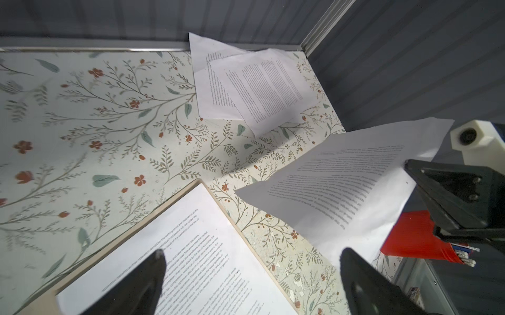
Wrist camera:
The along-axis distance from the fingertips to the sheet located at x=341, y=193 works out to 101 mm.
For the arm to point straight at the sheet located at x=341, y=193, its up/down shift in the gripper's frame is 37 mm down.
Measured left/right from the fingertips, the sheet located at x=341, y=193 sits 103 mm to the right.
